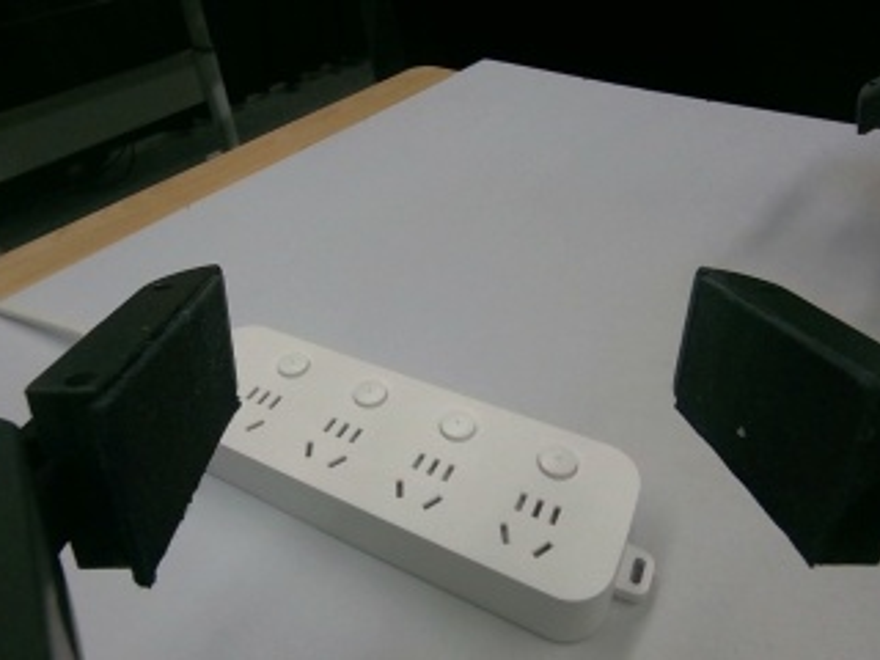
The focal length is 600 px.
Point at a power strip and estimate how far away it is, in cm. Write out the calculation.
Location: (477, 496)
Opposite edges: (405, 568), (463, 396)
Span in pixels = sqrt((463 - 405)^2 + (568 - 396)^2) = 182 px
Actual span: about 7.3 cm
Depth = focal length * actual span / span in pixels = 600 * 7.3 / 182 = 24.1 cm
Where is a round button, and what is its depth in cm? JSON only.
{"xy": [554, 460], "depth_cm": 22.8}
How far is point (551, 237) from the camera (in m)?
0.402
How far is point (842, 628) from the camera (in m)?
0.205
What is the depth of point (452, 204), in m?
0.442
